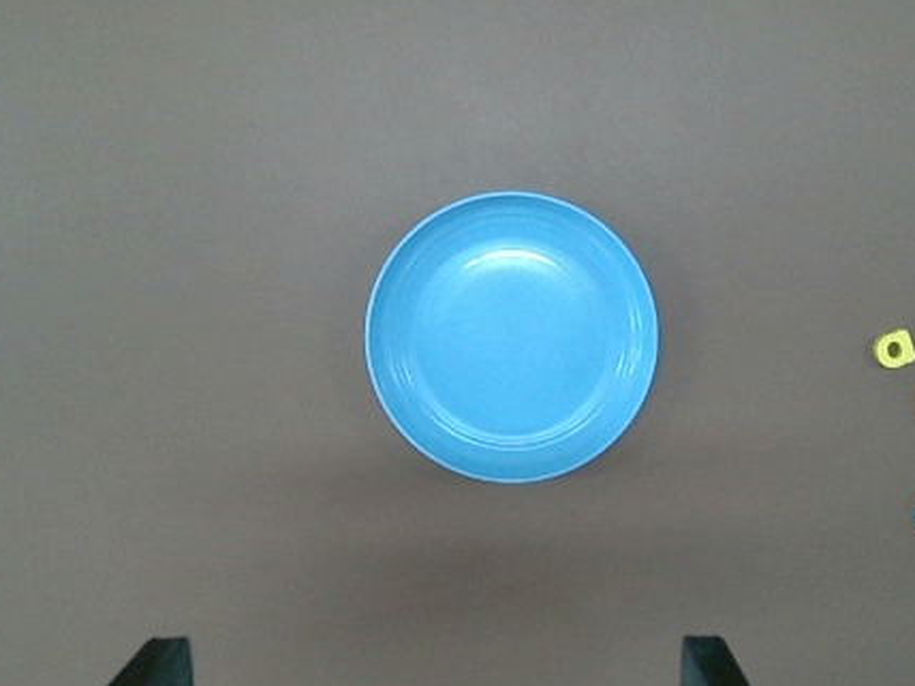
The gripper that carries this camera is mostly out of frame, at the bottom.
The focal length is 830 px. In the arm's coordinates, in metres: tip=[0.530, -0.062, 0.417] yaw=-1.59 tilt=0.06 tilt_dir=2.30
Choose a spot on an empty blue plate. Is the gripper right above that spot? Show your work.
Empty blue plate: at (512, 334)
Going straight down, the gripper lands at: (502, 355)
Gap right in the picture: about 0.007 m
Gap up in the picture: about 0.015 m
Picture right, in the arm's axes = (cos(yaw), sin(yaw)) = (cos(-1.59), sin(-1.59)) = (-0.019, -1.000)
Picture up, in the arm's axes = (-sin(yaw), cos(yaw)) = (1.000, -0.019)
Move = gap right * picture right + gap up * picture up = 0.007 * (-0.019, -1.000) + 0.015 * (1.000, -0.019) = (0.015, -0.007) m
Goal = tip + move = (0.530, -0.062) + (0.015, -0.007) = (0.545, -0.069) m
Distance to move = sqrt(0.015^2 + (-0.007)^2) = 0.017 m
Lined up (within 0.02 m)? 0.017 < 0.02, so yes
